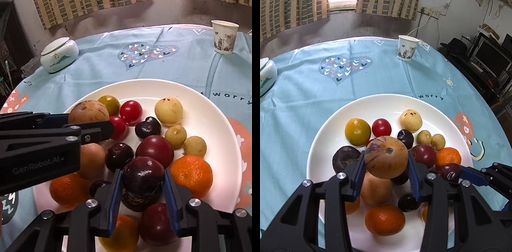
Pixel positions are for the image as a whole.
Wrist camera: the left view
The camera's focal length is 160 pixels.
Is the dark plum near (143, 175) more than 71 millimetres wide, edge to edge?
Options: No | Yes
No
